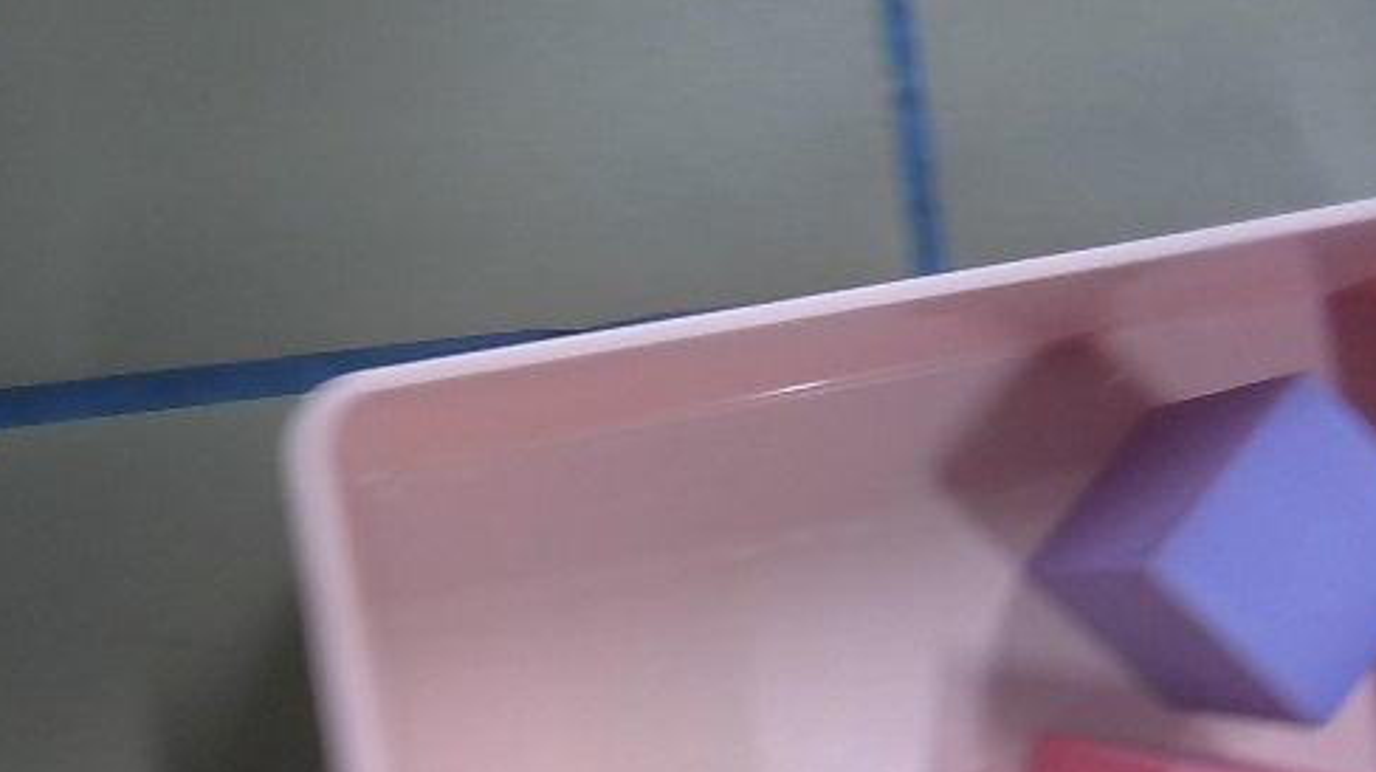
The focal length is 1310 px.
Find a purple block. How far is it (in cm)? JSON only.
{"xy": [1258, 545], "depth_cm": 31.3}
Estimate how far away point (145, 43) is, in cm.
33.4
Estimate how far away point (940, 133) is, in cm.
36.5
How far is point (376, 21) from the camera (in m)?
0.342
